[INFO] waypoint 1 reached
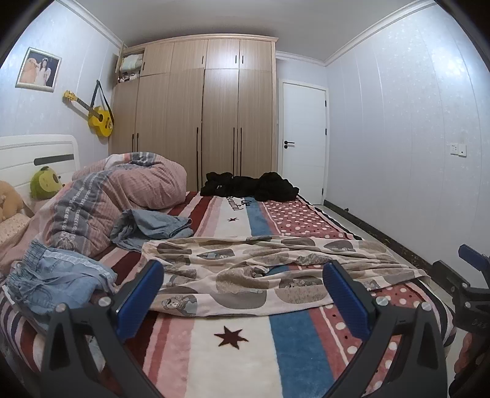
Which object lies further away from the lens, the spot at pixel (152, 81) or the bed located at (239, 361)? The spot at pixel (152, 81).
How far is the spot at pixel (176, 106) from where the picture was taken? Roughly 1.88 m.
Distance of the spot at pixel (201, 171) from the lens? Roughly 2.12 m.
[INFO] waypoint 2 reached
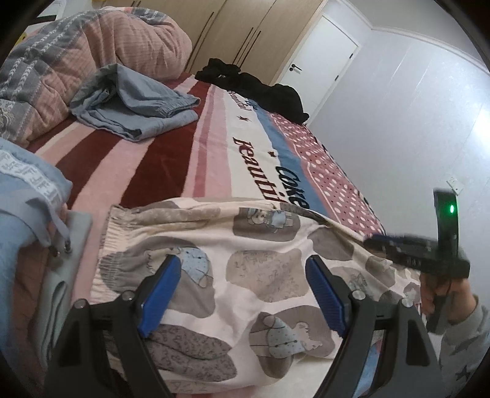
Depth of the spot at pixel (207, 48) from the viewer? Roughly 1.28 m.
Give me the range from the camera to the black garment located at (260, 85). Roughly 0.87 m.
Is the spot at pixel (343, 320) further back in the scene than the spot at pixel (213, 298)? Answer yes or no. No.
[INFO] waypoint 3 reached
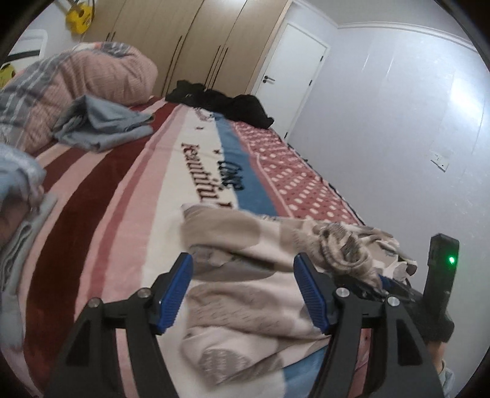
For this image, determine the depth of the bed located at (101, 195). Roughly 0.23 m.
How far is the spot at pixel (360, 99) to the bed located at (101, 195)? Roughly 2.38 m.
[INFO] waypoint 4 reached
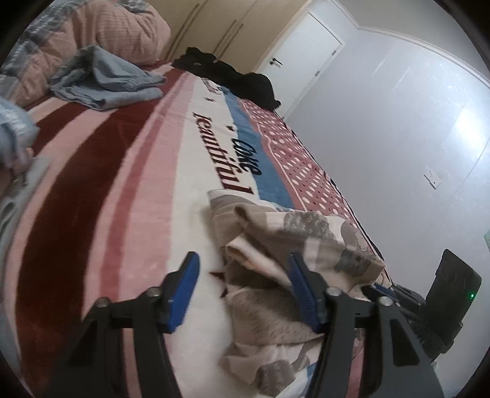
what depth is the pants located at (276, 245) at Roughly 0.16 m.
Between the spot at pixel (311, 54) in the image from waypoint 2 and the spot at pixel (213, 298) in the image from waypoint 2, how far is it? Roughly 2.89 m.
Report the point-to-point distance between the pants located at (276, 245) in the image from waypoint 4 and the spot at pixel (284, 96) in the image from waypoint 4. Roughly 2.91 m.
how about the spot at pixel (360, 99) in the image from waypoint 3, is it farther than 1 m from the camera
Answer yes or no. Yes.
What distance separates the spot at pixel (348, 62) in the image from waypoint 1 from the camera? Roughly 1.75 m.
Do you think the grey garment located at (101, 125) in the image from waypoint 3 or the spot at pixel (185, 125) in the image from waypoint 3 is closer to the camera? The grey garment located at (101, 125) in the image from waypoint 3.
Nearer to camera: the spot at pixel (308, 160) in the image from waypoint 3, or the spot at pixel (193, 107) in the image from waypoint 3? The spot at pixel (193, 107) in the image from waypoint 3.
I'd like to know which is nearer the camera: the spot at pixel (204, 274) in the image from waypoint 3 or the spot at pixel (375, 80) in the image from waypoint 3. The spot at pixel (204, 274) in the image from waypoint 3.
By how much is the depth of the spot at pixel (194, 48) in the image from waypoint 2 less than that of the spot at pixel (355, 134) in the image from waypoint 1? 0.74 m.
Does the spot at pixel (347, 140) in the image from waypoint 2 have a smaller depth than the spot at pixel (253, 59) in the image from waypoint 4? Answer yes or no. No.
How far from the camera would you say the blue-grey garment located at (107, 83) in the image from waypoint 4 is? Roughly 0.27 m.
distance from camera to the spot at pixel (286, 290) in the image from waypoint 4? Roughly 0.15 m.
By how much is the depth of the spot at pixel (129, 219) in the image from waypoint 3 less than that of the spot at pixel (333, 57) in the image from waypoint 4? 1.71 m.
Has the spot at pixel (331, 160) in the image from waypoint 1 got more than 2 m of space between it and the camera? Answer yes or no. Yes.
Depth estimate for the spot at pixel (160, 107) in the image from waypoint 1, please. Roughly 1.85 m.
